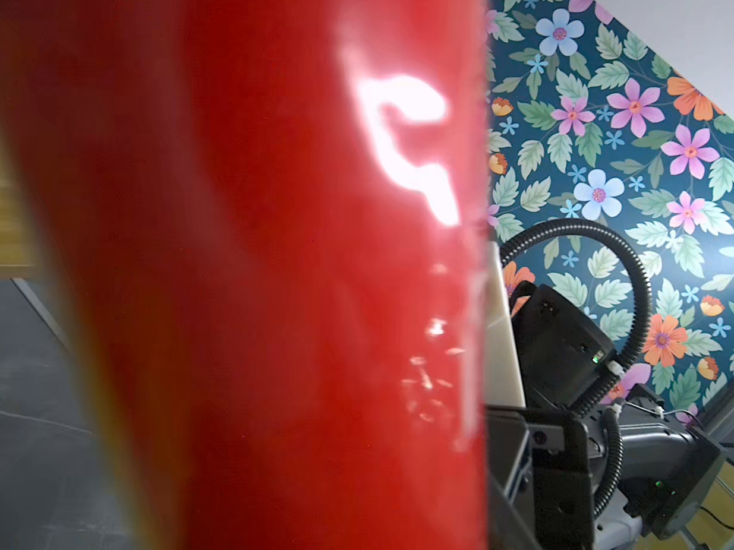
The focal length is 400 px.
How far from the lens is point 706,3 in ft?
2.267

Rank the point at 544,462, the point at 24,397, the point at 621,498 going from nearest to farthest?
the point at 544,462, the point at 24,397, the point at 621,498

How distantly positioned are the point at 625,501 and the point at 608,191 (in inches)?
19.46

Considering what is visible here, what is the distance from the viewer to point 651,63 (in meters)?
0.699

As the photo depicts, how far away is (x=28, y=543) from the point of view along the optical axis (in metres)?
0.320

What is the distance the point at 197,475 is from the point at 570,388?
252 mm

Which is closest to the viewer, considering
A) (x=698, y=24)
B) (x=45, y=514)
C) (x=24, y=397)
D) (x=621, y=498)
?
(x=45, y=514)

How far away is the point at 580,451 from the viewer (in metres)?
0.184

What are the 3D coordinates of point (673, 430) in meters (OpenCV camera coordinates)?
(0.310, 0.146, 0.402)

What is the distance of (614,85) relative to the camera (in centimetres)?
70.8

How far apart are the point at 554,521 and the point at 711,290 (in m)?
0.847

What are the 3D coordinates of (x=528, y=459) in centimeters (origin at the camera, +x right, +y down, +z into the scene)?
(6.5, 6.9, 16.2)

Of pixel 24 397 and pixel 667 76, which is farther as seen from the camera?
pixel 667 76

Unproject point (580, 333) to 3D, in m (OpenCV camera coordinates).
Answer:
(0.136, 0.034, 0.252)

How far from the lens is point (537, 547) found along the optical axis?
0.280ft

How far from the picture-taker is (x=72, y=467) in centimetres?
38.5

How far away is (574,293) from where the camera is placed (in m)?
0.726

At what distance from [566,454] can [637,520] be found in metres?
0.350

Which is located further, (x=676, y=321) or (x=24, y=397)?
(x=676, y=321)

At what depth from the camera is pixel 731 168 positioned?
682mm

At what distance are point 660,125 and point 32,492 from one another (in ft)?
3.221

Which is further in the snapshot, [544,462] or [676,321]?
[676,321]

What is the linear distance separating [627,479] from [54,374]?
0.620 m
